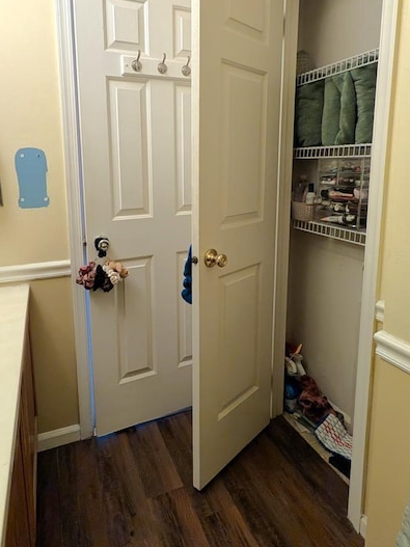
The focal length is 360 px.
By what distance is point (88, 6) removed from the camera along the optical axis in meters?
1.23

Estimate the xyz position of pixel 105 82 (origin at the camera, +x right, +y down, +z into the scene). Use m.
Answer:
(-0.41, -0.78, 1.34)

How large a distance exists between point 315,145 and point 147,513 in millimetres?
1653

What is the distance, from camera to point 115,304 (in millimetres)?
1646

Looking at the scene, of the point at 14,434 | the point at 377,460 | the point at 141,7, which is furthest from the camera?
the point at 141,7

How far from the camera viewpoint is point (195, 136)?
112 cm

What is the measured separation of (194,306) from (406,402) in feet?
2.13

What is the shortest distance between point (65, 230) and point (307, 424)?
148cm

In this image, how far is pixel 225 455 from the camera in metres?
1.66

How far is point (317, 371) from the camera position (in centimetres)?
206

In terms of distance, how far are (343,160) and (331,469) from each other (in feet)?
4.37

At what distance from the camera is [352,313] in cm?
178

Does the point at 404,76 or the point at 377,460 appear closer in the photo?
the point at 404,76

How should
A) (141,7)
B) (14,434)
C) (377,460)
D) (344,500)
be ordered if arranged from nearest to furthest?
(14,434) → (377,460) → (141,7) → (344,500)

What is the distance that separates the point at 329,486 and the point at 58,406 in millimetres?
1191

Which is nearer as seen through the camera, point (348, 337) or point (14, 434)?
point (14, 434)

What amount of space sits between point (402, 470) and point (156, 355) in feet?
3.55

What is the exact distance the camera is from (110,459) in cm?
171

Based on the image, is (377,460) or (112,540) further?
(112,540)

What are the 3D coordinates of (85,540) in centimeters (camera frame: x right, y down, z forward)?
(-43, 91, 139)

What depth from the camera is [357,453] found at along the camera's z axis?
143cm

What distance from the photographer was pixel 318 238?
1898mm

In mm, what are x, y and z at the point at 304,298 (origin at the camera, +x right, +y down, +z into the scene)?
(533, 112, 2067)
